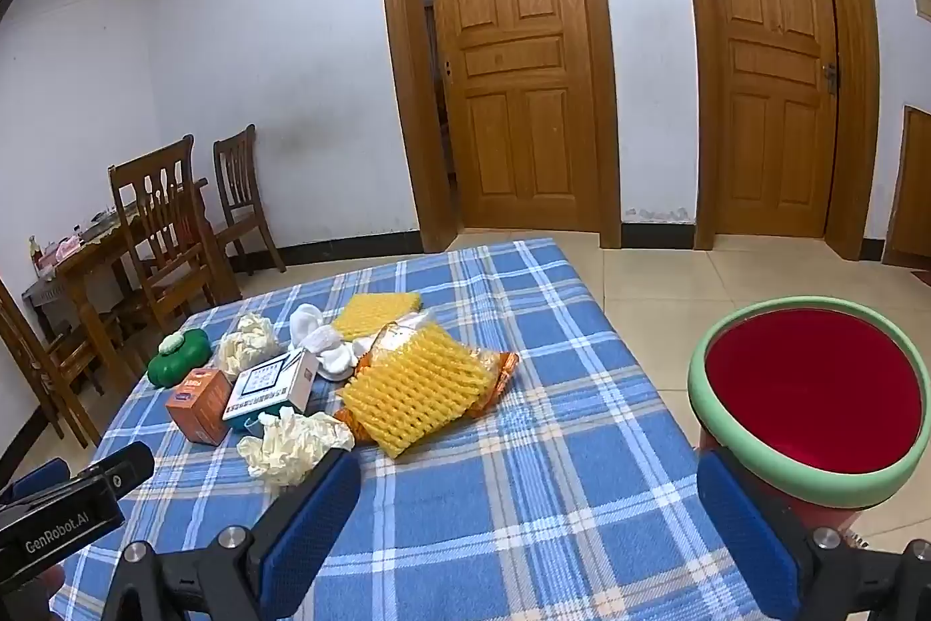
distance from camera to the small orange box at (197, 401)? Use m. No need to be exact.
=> 0.24 m
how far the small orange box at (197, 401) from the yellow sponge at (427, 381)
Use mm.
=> 194 mm
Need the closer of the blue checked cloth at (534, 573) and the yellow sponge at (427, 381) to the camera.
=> the blue checked cloth
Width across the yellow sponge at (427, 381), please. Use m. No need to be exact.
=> 0.06 m
